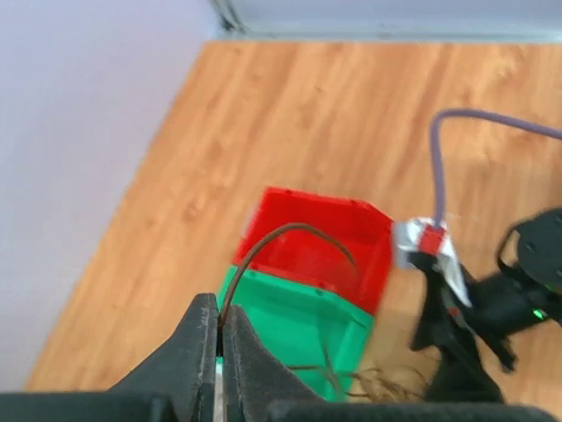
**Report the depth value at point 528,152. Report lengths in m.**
0.696

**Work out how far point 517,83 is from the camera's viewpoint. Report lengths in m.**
0.754

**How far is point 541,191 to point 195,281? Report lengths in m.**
0.467

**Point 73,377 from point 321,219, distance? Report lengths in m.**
0.436

